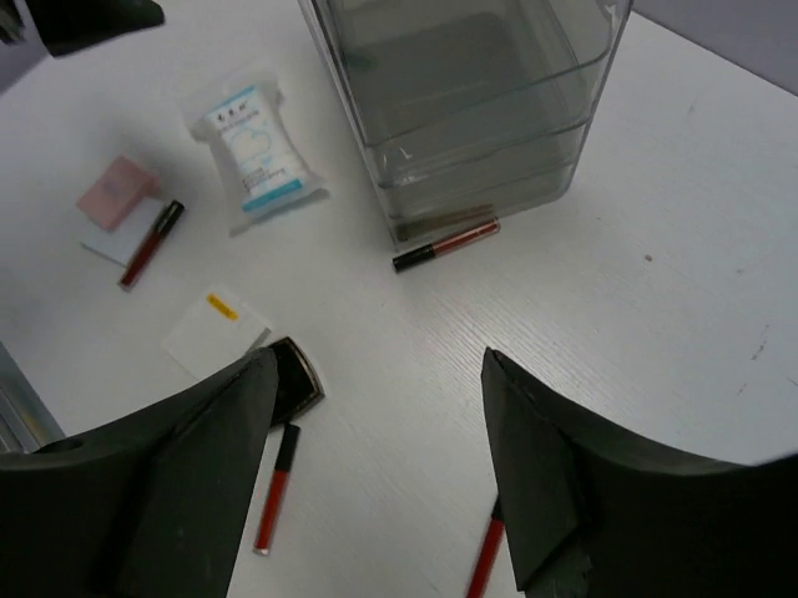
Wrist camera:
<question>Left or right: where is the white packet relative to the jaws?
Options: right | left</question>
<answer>left</answer>
